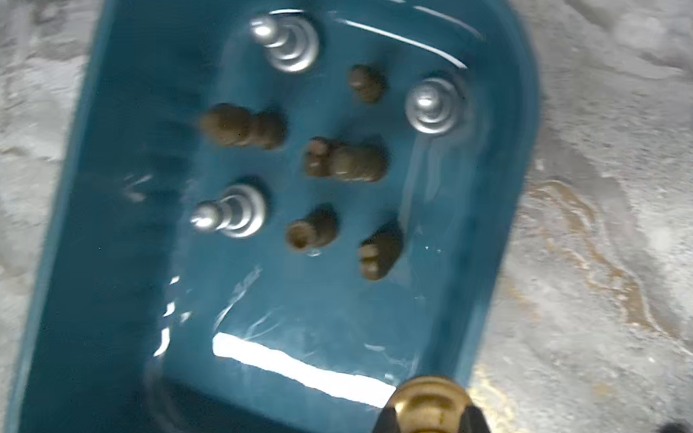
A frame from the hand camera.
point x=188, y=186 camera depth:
24.4 centimeters
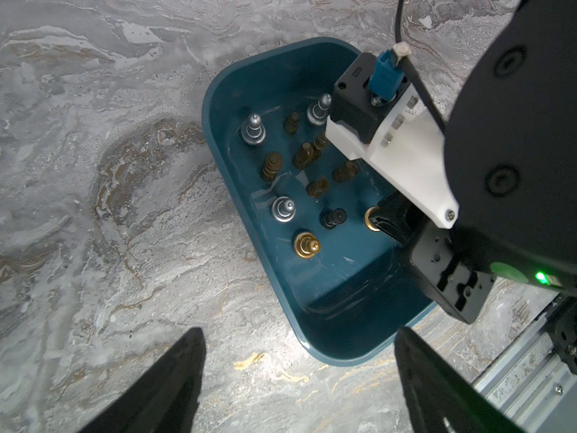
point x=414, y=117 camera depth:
13.0 centimeters
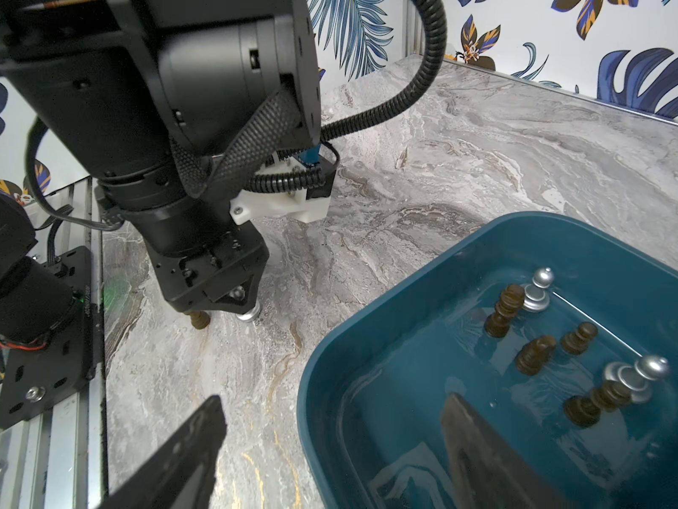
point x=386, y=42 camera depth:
68.8 centimeters
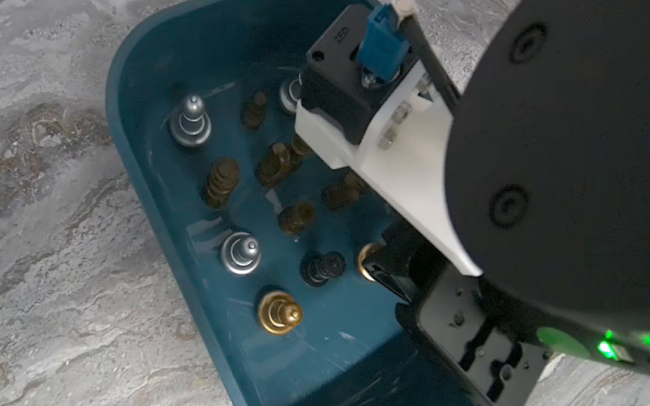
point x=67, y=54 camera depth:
23.0 centimeters
